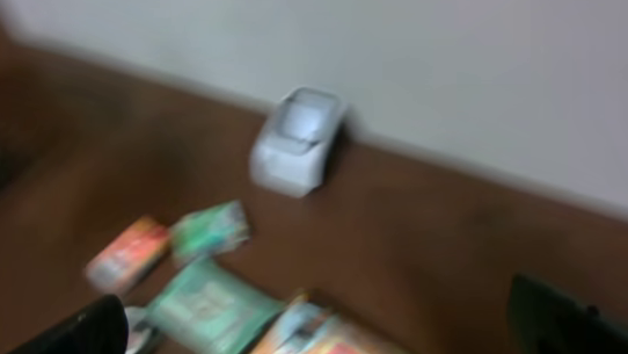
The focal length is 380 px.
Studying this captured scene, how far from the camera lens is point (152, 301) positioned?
1.390 ft

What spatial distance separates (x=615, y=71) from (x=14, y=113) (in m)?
0.891

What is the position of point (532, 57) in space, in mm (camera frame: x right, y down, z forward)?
(241, -132, 419)

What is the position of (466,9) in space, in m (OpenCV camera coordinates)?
(0.168, -0.184, 0.417)

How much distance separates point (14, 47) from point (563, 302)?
1.079m

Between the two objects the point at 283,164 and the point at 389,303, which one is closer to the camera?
the point at 389,303

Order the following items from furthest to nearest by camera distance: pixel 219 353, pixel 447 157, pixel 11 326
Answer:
pixel 447 157
pixel 11 326
pixel 219 353

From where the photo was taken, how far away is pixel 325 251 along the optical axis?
0.465 m

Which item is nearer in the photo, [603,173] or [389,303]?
[389,303]

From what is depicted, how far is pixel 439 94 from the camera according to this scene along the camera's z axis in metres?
0.500

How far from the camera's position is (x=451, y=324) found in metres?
0.404

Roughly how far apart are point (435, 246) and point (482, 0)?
0.283 meters

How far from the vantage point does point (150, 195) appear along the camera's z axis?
52.8cm

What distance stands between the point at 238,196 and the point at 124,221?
155 mm

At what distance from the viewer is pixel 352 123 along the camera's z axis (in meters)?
0.603

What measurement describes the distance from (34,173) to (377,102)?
53.0 cm

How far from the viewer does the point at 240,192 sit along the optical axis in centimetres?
52.8

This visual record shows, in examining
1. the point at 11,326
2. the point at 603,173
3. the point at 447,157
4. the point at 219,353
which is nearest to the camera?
the point at 219,353

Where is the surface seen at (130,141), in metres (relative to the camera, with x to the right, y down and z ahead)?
(-0.299, -0.059, 0.603)

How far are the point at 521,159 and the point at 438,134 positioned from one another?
0.373ft

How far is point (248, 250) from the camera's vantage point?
18.38 inches

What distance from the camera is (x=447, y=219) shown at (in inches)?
19.40
